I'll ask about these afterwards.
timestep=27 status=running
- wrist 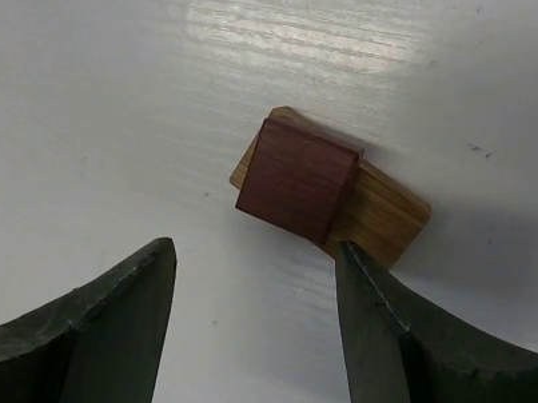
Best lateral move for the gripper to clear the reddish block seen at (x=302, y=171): left.
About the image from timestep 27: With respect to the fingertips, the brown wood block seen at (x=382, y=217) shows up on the right side of the frame.
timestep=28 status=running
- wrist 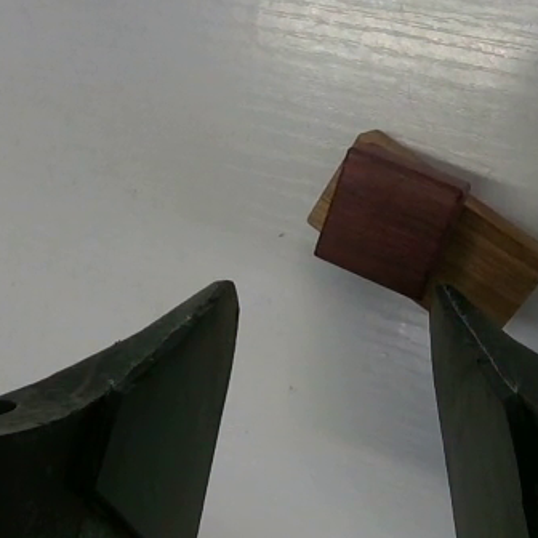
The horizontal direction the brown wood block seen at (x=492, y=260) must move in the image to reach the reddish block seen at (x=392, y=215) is left.
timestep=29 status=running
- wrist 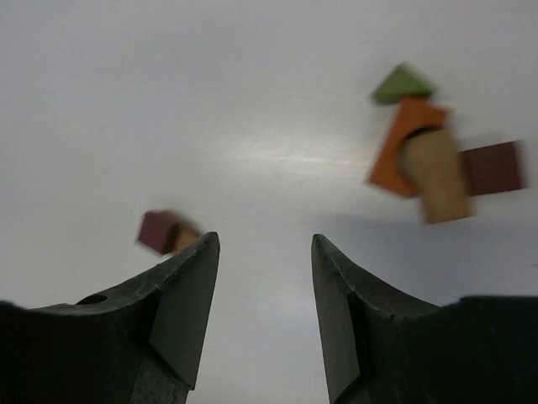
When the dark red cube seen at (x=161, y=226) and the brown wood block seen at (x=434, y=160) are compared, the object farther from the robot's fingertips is the dark red cube.
